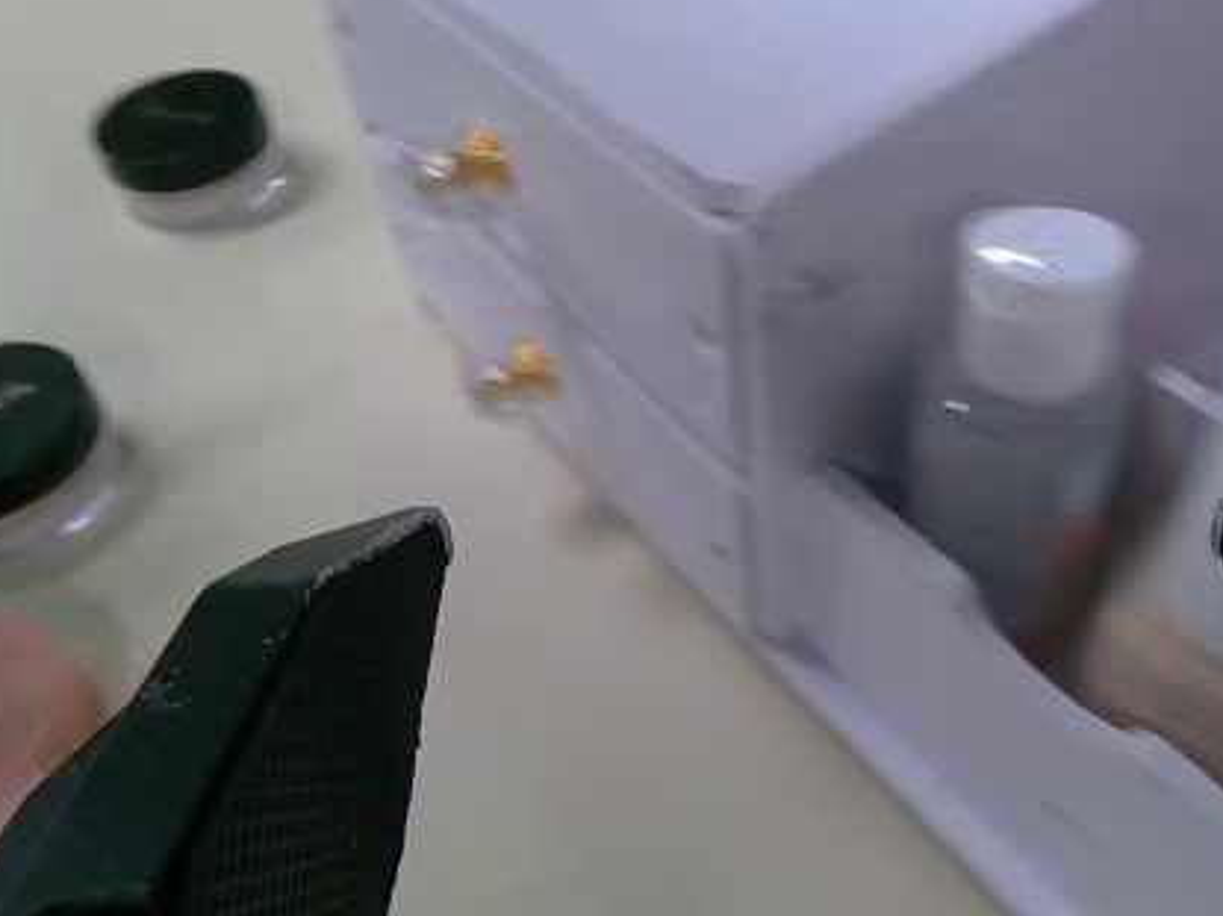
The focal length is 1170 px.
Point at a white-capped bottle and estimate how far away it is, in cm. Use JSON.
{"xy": [1024, 404], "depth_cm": 16.9}
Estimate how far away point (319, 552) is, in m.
0.084
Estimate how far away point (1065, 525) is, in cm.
18.0
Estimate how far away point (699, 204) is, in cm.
16.8
